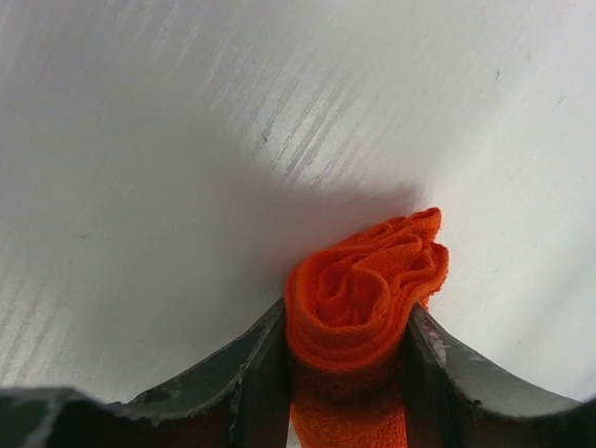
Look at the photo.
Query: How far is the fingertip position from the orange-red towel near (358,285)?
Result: 0.024 m.
